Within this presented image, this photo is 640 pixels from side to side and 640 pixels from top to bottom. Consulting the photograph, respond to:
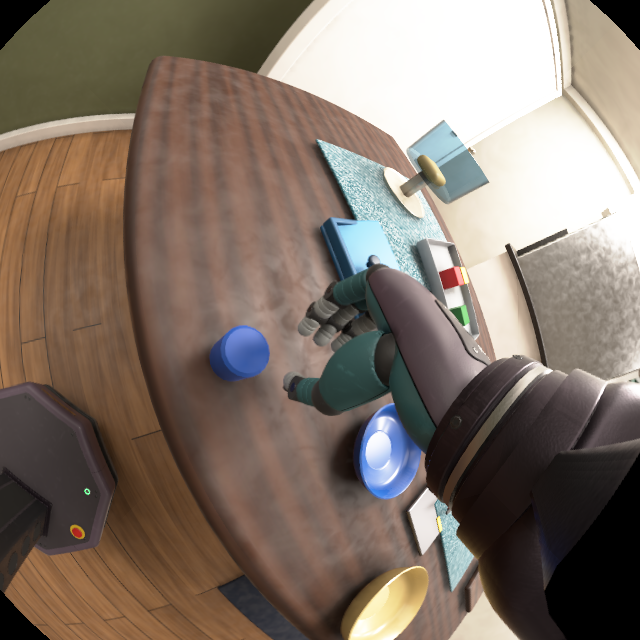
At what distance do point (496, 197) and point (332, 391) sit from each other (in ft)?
10.410

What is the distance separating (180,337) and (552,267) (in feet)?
7.894

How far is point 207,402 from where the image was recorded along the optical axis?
20.9 centimetres

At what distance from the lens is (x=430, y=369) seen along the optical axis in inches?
3.00

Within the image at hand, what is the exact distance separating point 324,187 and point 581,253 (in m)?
2.231

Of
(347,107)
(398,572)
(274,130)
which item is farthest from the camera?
(347,107)

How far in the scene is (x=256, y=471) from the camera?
0.213 meters

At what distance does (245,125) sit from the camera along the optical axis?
1.144 ft

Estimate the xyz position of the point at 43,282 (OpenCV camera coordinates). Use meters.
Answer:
(-1.096, -0.149, 0.554)

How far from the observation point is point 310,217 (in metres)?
0.368

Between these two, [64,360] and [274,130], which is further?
[64,360]

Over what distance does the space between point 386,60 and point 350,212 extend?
1118 millimetres

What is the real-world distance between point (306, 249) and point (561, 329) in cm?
232.3

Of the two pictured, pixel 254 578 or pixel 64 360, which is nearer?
pixel 254 578

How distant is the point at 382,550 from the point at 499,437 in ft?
1.274

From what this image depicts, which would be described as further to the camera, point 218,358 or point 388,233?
point 388,233

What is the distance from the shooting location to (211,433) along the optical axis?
0.201 metres

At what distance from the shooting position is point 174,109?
0.264 meters

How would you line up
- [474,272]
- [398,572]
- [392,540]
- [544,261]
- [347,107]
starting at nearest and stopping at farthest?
[398,572] < [392,540] < [347,107] < [544,261] < [474,272]

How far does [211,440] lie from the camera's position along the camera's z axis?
0.199 metres

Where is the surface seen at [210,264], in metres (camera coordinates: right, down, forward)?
(-0.118, -0.060, 0.250)

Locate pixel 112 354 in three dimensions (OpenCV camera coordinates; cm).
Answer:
(-76.7, 12.8, 70.5)

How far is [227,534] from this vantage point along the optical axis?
0.175 metres
